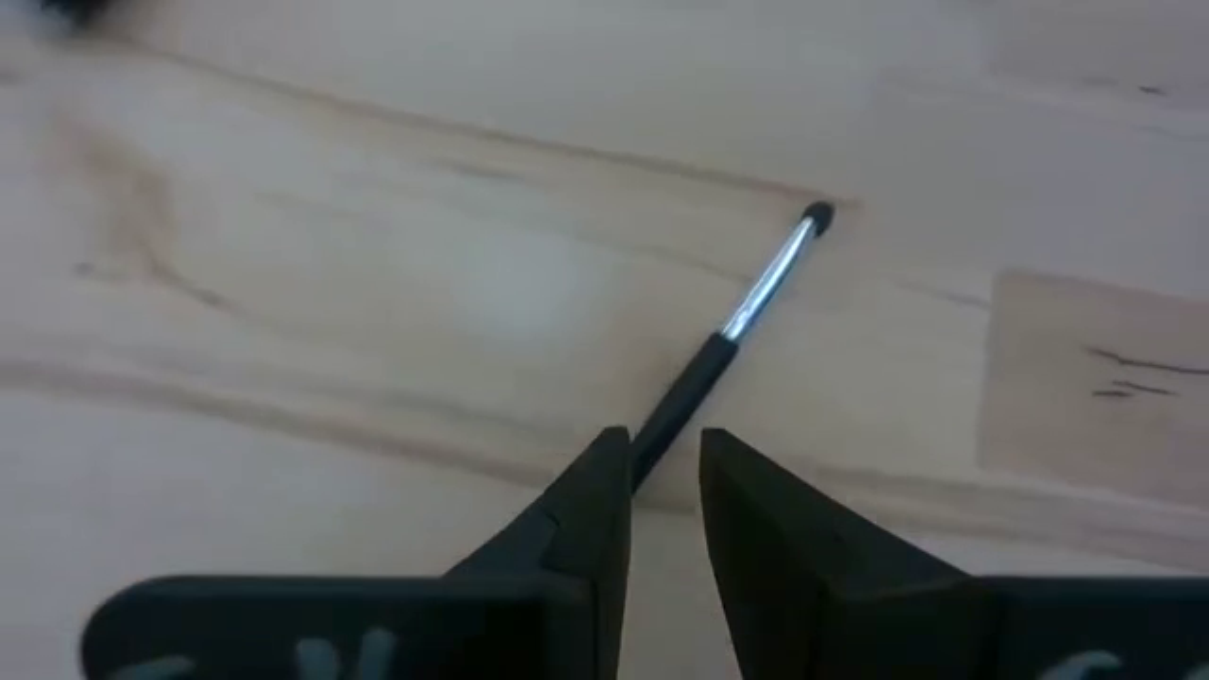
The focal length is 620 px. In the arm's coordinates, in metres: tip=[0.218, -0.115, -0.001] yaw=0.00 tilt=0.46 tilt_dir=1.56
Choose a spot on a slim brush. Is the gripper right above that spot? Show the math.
Slim brush: pixel (711, 365)
Spot straight below the gripper: (658, 441)
Offset right in the image ≈ 0.011 m
Offset up in the image ≈ 0.016 m
Image right, in the arm's axes = (cos(yaw), sin(yaw)) = (cos(0.00), sin(0.00)) = (1.000, 0.000)
Image up, in the arm's axes = (-sin(yaw), cos(yaw)) = (0.000, 1.000)
Move = offset right * image right + offset up * image up = 0.011 * (1.000, 0.000) + 0.016 * (0.000, 1.000) = (0.011, 0.016) m
Target = tip + move = (0.218, -0.115) + (0.011, 0.016) = (0.229, -0.099) m
Length of the move = sqrt(0.011^2 + 0.016^2) = 0.019 m
Lined up (within 0.02 m)? 0.019 < 0.02, so yes
